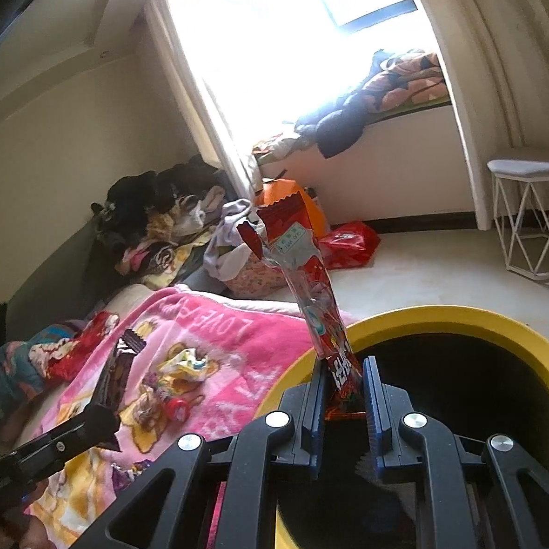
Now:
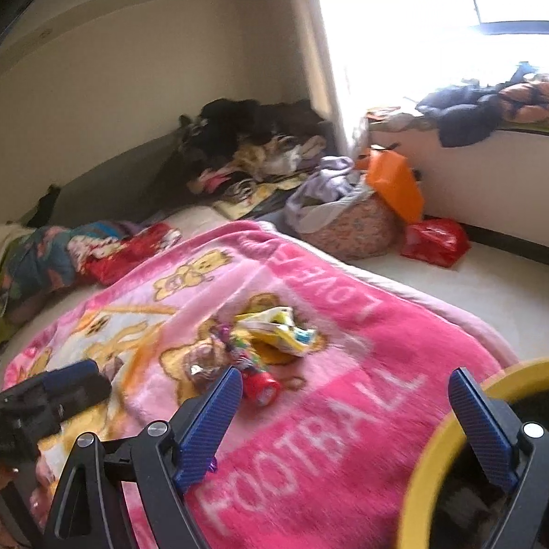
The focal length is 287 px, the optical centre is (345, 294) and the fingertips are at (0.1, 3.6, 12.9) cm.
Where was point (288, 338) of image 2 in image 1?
[188, 370]
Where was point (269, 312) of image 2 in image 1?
[178, 356]
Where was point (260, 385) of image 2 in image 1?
[173, 407]
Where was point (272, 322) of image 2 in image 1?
[179, 362]
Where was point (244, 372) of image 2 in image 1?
[164, 402]
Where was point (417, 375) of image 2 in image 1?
[274, 367]
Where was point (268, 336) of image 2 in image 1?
[178, 374]
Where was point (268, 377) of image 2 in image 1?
[178, 400]
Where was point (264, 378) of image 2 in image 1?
[176, 401]
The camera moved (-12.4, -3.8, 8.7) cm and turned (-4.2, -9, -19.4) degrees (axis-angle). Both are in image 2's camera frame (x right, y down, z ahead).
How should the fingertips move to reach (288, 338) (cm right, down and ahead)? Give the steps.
Match in image 1: (188, 370)
Lens distortion: too large to triangulate
Depth by eye ≈ 29.7 cm
Right of the camera ≈ -6.0 cm
Down from the camera ≈ 4.7 cm
Offset = (right, down, depth) − fingertips = (-6.0, 4.7, 29.7) − (0.1, 3.6, 12.9) = (-6.1, 1.1, 16.8) cm
Between the fingers? no
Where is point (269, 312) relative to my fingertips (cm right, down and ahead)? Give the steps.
Match in image 1: (178, 356)
Lens distortion: too large to triangulate
Depth by eye ≈ 36.4 cm
Right of the camera ≈ -10.0 cm
Down from the camera ≈ 2.3 cm
Offset = (right, down, depth) − fingertips = (-10.0, 2.3, 36.4) − (0.1, 3.6, 12.9) = (-10.1, -1.3, 23.5) cm
Between the fingers? no
